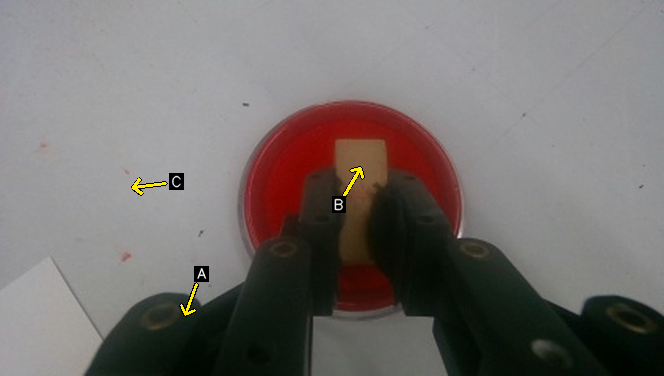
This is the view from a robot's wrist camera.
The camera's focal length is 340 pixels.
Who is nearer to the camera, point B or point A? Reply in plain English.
Point A is closer to the camera.
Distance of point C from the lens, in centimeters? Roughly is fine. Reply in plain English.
Somewhere near 13 centimetres.
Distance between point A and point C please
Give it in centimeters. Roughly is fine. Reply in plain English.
Estimated: 9 centimetres.
